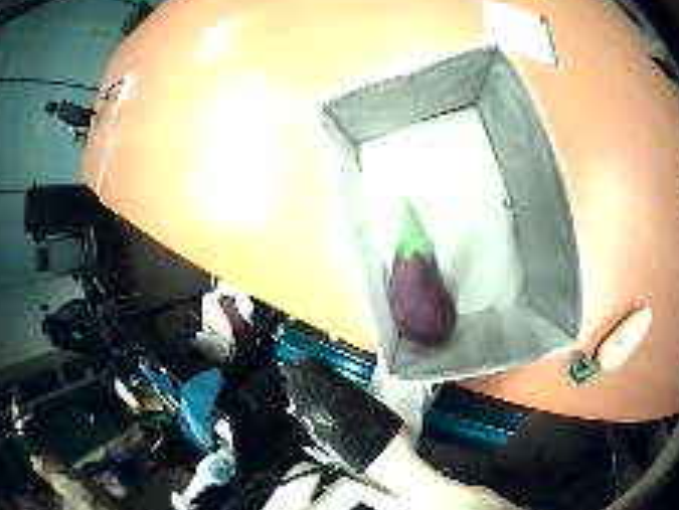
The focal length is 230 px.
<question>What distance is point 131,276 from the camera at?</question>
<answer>The depth is 2.581 m.</answer>
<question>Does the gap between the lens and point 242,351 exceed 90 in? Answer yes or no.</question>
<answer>No.</answer>
